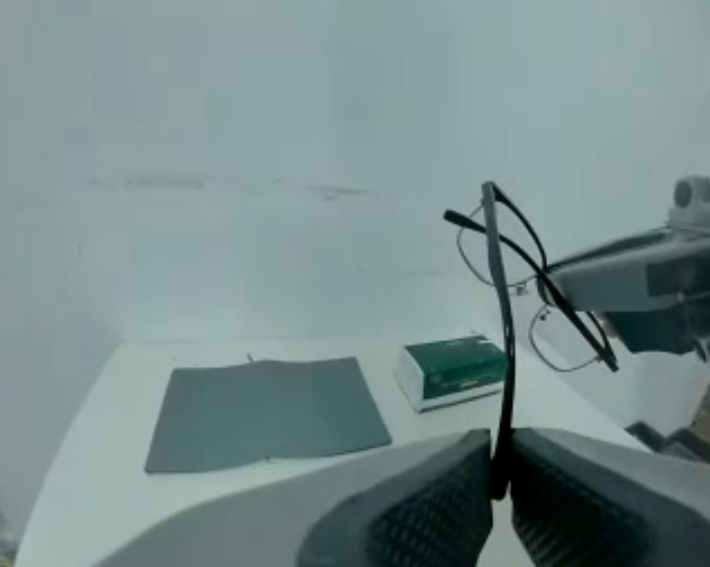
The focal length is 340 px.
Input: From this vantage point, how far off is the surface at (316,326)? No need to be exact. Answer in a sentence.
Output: That's 72 cm.
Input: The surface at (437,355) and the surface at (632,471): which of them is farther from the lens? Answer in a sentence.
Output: I think the surface at (437,355).
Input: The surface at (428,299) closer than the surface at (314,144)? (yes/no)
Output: No
